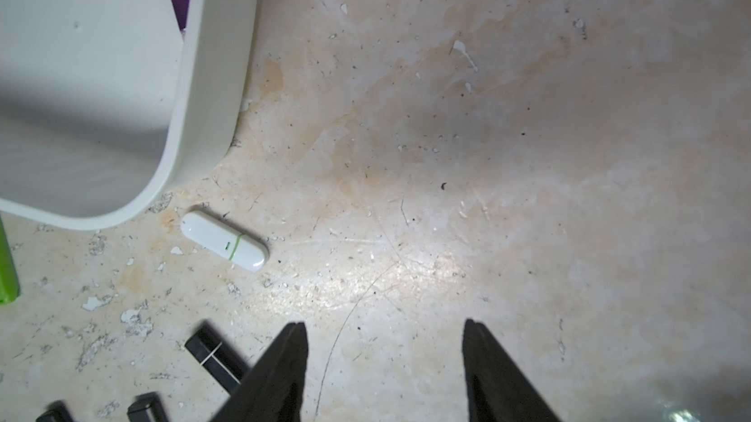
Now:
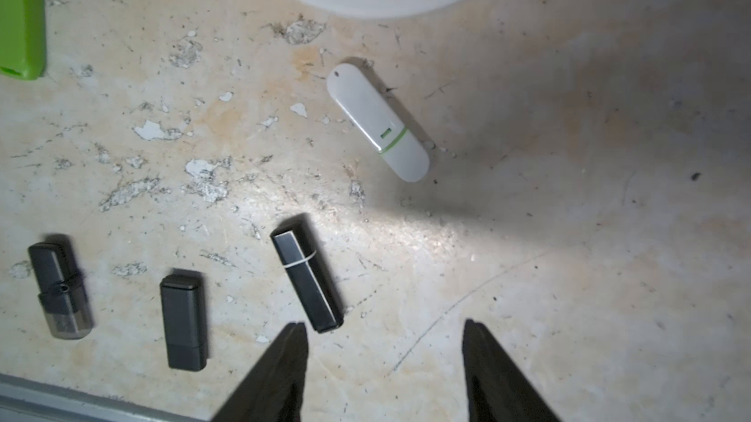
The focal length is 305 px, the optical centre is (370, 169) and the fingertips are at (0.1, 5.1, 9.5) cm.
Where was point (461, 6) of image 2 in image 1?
[244, 148]
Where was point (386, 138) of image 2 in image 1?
[229, 249]
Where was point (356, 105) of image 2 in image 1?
[203, 236]
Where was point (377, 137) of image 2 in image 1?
[223, 250]
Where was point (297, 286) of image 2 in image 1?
[215, 376]
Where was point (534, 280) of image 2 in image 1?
[378, 302]
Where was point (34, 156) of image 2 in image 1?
[27, 351]
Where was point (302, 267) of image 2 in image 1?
[212, 360]
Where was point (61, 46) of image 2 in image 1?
[25, 272]
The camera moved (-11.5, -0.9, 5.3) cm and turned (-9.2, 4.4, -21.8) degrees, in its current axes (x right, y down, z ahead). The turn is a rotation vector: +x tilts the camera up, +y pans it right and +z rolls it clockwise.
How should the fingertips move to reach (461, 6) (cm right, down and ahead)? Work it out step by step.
Match in image 1: (244, 148)
Lens distortion: small
Corrected for the turn = (244, 148) rotated by (9.2, -4.4, 21.8) degrees = (239, 43)
Shift in x = 239 - 461 = -222 px
Pixels from centre = 239 - 370 = -131 px
Depth = (focal length × move right - pixels from centre × move ahead) / shift = (305 × (-11.5) - (-131) × 5.3) / (-222) = (-3507.5 - (-694.3)) / (-222) = -2813.2 / (-222) = 12.7 cm
Right of the camera ≈ 3.8 cm
Down from the camera ≈ -6.4 cm
From the fingertips = (right, down, depth) - fingertips = (3.8, -6.4, 12.7) - (0.1, 5.1, 9.5) = (3.7, -11.5, 3.2) cm
Would closing now pinch that exact spot? no
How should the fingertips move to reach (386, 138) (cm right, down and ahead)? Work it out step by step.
Match in image 1: (229, 249)
Lens distortion: small
Corrected for the turn = (229, 249) rotated by (9.2, -4.4, 21.8) degrees = (191, 138)
Shift in x = 191 - 386 = -195 px
Pixels from centre = 191 - 370 = -179 px
Depth = (focal length × move right - pixels from centre × move ahead) / shift = (305 × (-11.5) - (-179) × 5.3) / (-195) = (-3507.5 - (-948.7)) / (-195) = -2558.8 / (-195) = 13.1 cm
Right of the camera = (x - centre x) × depth / focal length = (386 - 370) × 13.1 / 305 = 0.7 cm
Down from the camera = (y - centre y) × depth / focal length = (138 - 169) × 13.1 / 305 = -1.3 cm
From the fingertips = (right, down, depth) - fingertips = (0.7, -1.3, 13.1) - (0.1, 5.1, 9.5) = (0.6, -6.4, 3.6) cm
Would closing now pinch that exact spot? no
